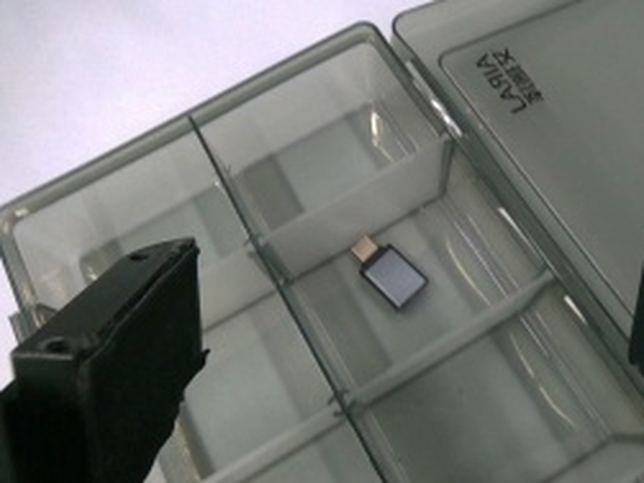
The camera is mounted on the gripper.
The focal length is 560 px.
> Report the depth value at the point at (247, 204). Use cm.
I'd estimate 20.5 cm.
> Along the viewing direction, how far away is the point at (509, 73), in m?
I'd estimate 0.192 m.
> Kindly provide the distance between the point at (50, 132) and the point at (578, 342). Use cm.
roughly 21.1 cm
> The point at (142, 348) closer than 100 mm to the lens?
Yes.
